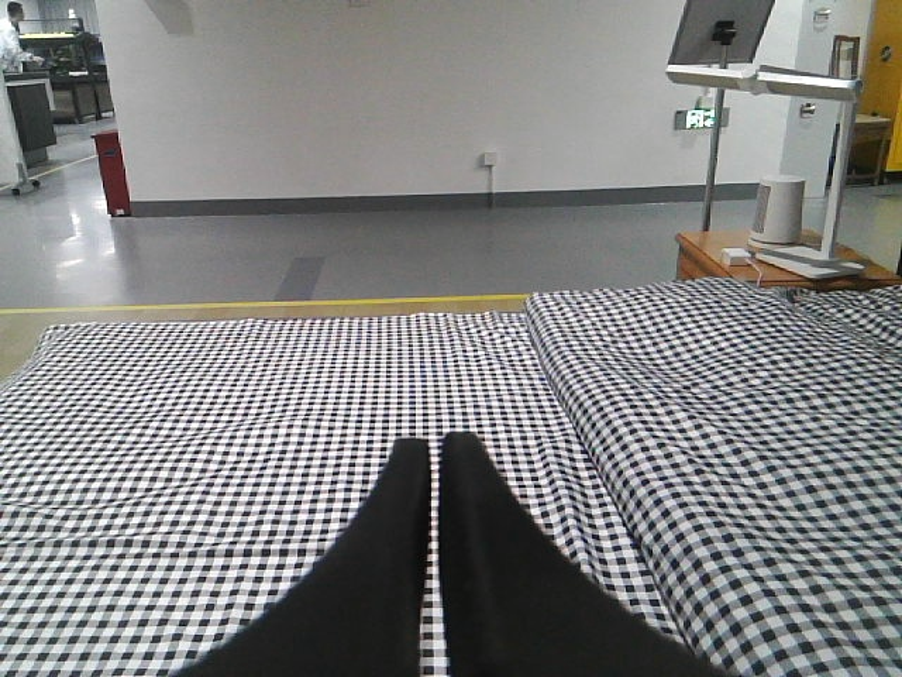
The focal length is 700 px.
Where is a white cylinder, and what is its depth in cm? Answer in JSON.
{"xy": [775, 210], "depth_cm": 182.8}
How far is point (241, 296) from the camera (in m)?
3.065
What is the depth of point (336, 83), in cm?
418.4
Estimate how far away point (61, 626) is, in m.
0.702
